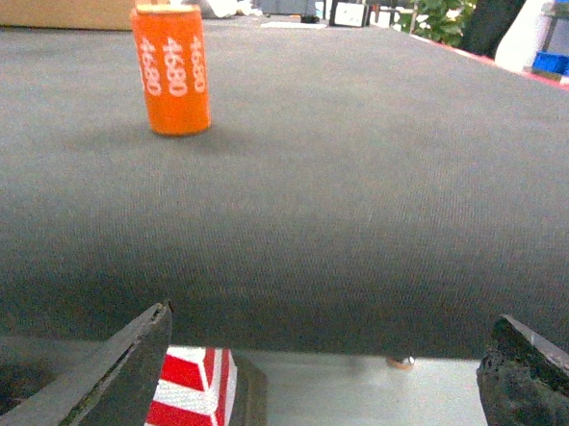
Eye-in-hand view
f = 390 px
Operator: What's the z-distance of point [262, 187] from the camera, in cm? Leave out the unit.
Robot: 23.1
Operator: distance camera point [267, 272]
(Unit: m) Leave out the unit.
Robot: 0.196
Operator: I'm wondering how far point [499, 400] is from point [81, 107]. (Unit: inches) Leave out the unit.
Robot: 15.6
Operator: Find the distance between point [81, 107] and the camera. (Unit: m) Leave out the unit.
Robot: 0.368
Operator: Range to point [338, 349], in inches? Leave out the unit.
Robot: 8.1
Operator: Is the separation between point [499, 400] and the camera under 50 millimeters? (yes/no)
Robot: No
